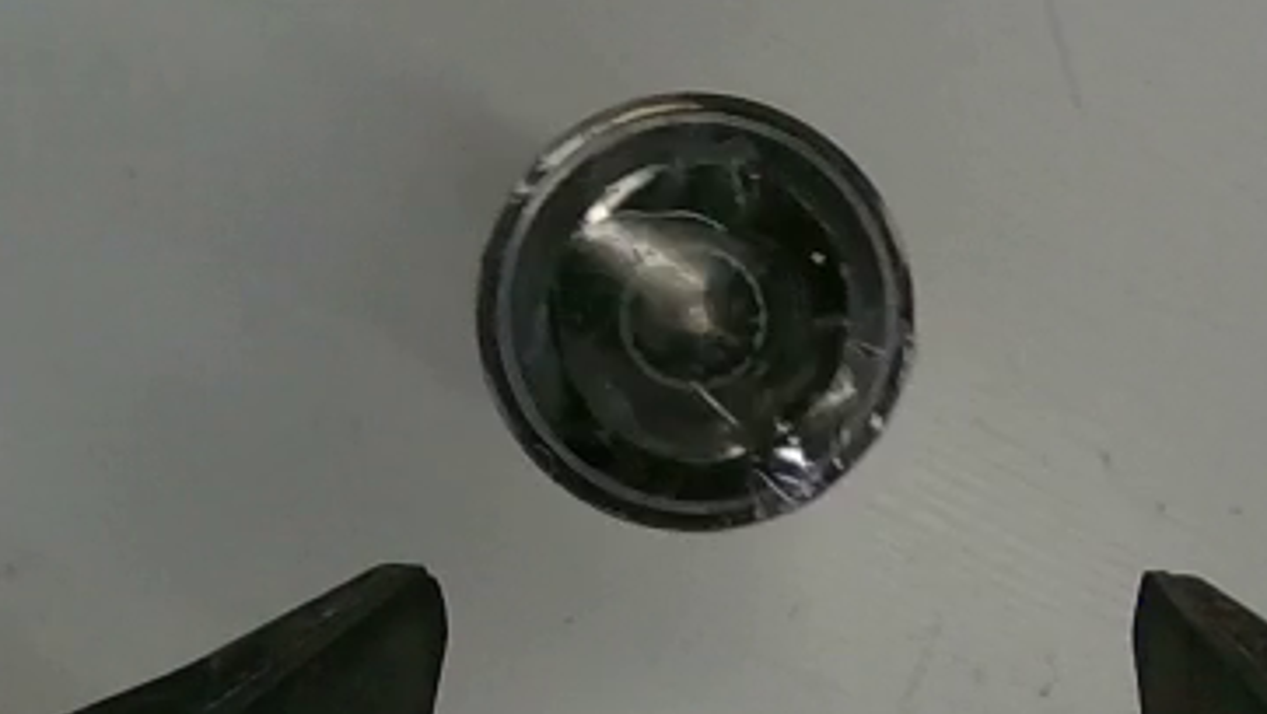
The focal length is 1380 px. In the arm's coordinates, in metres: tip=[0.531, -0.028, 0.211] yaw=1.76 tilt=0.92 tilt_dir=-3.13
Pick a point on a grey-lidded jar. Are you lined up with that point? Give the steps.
Grey-lidded jar: pixel (691, 309)
Spot straight below the gripper: (650, 527)
Gap right in the picture ≈ -0.004 m
Gap up in the picture ≈ 0.037 m
Picture right, in the arm's axes = (cos(yaw), sin(yaw)) = (cos(1.76), sin(1.76)) = (-0.188, 0.982)
Picture up, in the arm's axes = (-sin(yaw), cos(yaw)) = (-0.982, -0.188)
Move = gap right × picture right + gap up × picture up = -0.004 × (-0.188, 0.982) + 0.037 × (-0.982, -0.188) = (-0.036, -0.011) m
New position = tip + move = (0.531, -0.028) + (-0.036, -0.011) = (0.495, -0.039) m
Distance to move = √((-0.036)² + (-0.011)²) = 0.038 m
Lined up (within 0.02 m)? 0.038 ≥ 0.02, so no
